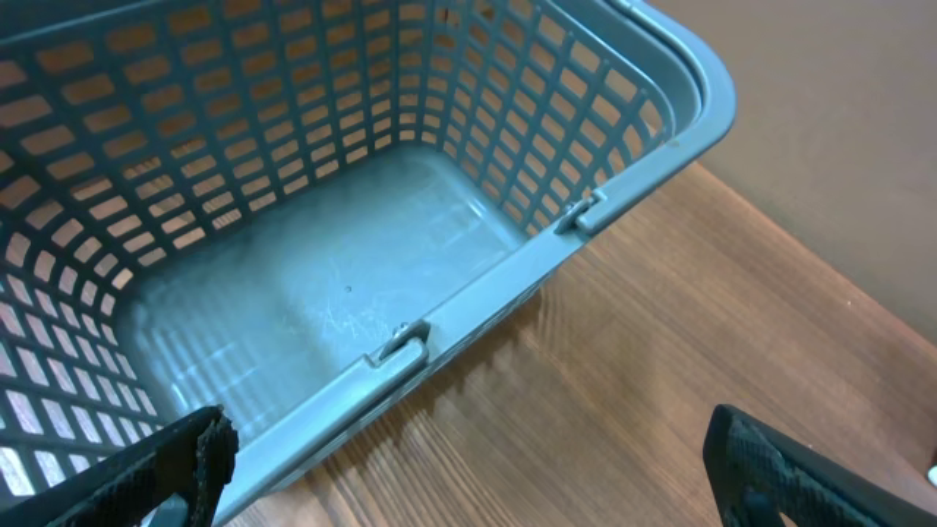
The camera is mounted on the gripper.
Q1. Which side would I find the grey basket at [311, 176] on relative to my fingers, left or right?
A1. Left.

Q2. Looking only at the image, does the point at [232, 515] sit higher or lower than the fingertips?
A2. Lower.

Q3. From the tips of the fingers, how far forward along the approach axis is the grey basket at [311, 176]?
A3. ~15.8 in.

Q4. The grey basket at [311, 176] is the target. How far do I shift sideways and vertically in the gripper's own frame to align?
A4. Left by 6.3 in and down by 2.3 in.

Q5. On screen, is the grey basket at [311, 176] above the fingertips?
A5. Yes.

